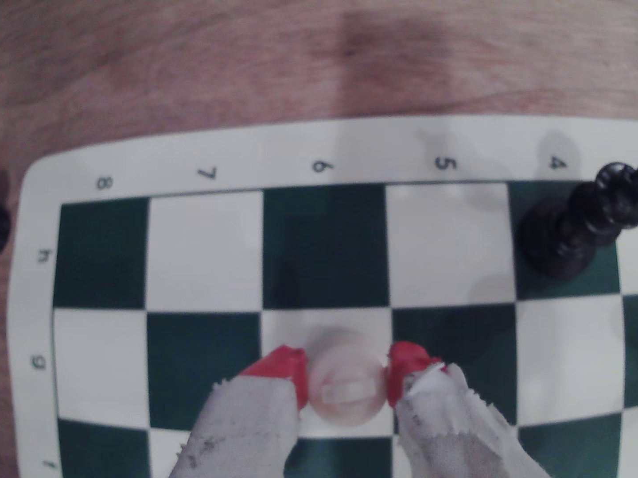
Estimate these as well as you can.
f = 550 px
Quick one: depth of the spot at pixel (196, 81)? Reply in plain English. The depth is 0.181 m.
Work out how far the spot at pixel (494, 63) is from the camera's viewpoint. Reply in plain English. 0.172 m, roughly.
Does the spot at pixel (280, 220) lie beyond 0.34 m of the camera? Return a boolean. false
What is the distance between the spot at pixel (28, 166) and the spot at pixel (59, 167), measured point to point? Reply in plain English. Looks like 0.017 m.
Taking depth into account, what's the distance between the spot at pixel (509, 326) and the spot at pixel (196, 81)? Reply in plain English. Looks like 0.132 m.
